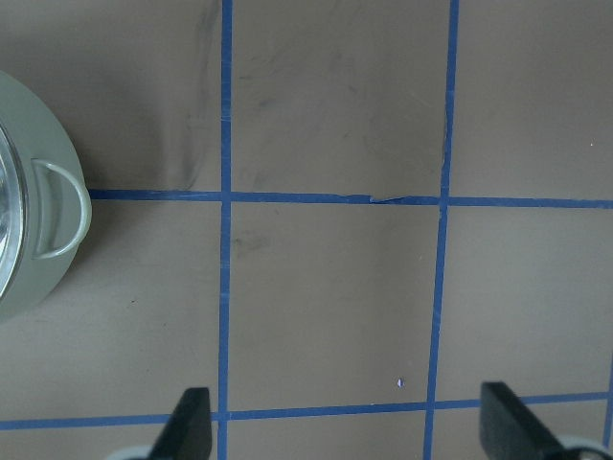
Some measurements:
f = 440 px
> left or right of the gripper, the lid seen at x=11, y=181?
Left.
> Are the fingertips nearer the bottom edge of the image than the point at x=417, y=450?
No.
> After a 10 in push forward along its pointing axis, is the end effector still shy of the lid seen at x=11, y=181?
No.
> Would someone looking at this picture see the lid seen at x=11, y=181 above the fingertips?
Yes.
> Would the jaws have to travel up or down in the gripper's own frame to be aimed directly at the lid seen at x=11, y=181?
Up.
